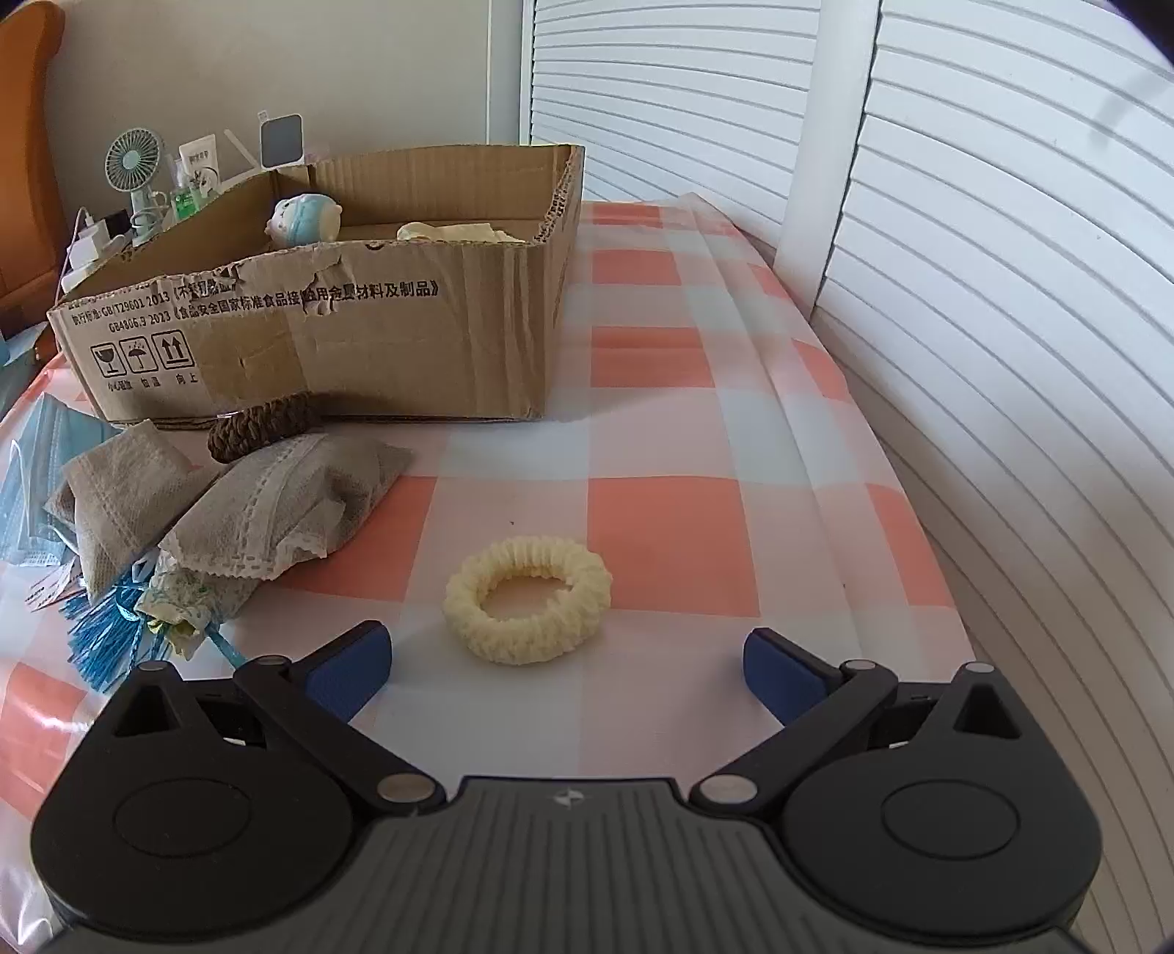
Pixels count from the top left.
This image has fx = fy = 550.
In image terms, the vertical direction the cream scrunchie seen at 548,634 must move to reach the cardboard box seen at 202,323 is up.
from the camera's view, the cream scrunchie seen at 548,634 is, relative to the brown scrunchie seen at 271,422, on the right.
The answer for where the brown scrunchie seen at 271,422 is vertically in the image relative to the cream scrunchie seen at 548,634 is up.
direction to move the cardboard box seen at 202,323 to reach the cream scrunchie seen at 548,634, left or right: right
